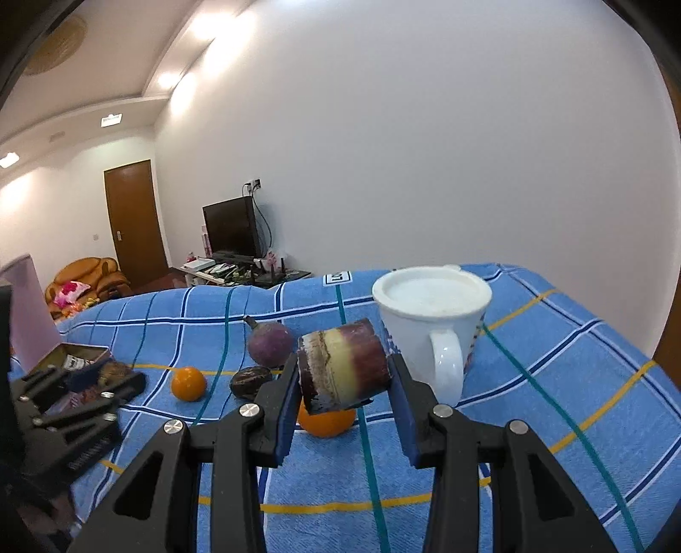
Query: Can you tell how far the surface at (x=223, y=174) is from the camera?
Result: 193.7 cm.
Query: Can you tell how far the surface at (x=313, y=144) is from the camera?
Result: 130.5 cm.
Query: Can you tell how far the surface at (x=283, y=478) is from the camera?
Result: 15.1 cm.
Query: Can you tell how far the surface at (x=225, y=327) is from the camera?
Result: 32.1 cm.
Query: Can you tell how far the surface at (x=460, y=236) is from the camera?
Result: 103.2 cm.
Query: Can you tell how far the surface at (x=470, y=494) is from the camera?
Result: 4.1 cm.
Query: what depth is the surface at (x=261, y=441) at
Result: 6.5 cm.
